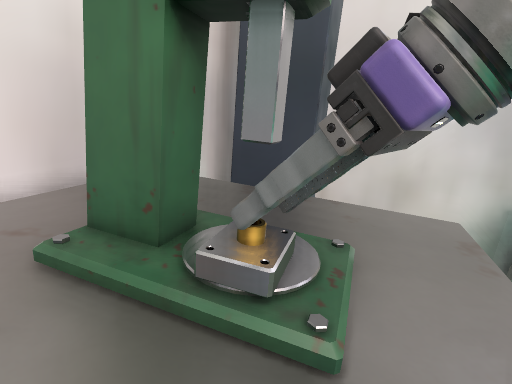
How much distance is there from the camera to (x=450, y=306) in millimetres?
274

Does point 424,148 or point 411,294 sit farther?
point 424,148

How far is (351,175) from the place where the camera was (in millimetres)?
1486

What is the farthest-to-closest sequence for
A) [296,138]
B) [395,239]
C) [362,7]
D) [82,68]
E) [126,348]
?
[362,7]
[296,138]
[82,68]
[395,239]
[126,348]

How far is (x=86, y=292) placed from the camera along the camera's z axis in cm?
25.0

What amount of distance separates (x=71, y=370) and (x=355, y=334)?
203mm

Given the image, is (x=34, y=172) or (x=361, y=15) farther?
(x=361, y=15)

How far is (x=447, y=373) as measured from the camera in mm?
199

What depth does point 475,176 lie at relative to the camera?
4.228 ft

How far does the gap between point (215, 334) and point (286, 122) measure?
0.765 m

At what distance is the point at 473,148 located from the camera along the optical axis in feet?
4.159

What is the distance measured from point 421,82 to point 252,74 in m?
0.145

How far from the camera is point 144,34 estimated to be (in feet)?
0.785

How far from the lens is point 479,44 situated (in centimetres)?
11.3

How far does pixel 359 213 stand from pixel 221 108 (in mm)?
744

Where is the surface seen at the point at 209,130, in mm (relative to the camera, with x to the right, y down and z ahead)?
(-171, -226, 1033)

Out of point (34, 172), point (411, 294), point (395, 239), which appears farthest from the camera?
point (34, 172)

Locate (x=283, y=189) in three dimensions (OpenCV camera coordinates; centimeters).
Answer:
(1.7, -0.2, 17.5)

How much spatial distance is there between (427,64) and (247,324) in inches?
7.43

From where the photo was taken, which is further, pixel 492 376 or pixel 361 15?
pixel 361 15

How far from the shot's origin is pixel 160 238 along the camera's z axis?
11.40 inches

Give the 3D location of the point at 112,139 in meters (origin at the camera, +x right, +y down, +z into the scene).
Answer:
(-0.143, -0.052, 0.279)

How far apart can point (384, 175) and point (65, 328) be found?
57.75 inches
